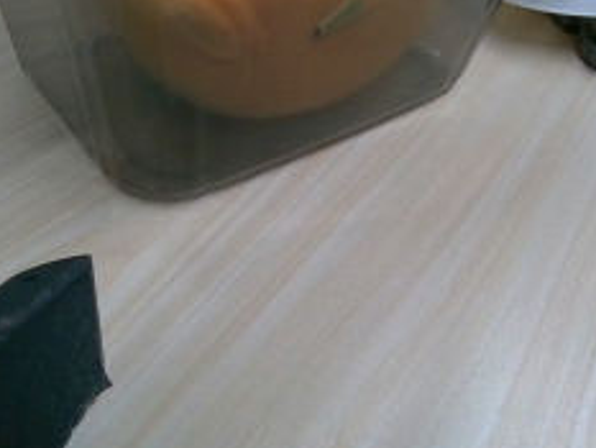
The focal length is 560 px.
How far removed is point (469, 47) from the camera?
0.272 m

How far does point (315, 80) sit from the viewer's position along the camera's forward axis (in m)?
0.214

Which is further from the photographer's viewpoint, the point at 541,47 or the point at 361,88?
the point at 541,47

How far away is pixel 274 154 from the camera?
0.230 m

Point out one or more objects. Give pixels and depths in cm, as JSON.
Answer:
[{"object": "container", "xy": [60, 60], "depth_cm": 19.2}]

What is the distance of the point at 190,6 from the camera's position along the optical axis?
0.160 m

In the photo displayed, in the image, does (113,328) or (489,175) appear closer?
(113,328)

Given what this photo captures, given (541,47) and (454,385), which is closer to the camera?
(454,385)

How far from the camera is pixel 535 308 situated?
0.671 feet

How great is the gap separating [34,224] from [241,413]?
0.103m

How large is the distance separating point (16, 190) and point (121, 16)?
8.9 cm

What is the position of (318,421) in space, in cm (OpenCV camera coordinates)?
(0.6, 5.9, 16.5)

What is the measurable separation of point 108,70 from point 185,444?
0.113m

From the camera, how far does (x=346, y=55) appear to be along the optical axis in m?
0.215

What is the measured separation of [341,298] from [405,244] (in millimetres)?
39

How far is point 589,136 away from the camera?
0.935 feet

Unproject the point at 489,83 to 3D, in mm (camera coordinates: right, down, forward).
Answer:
(106, -78, 308)

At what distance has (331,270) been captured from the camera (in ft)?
0.671
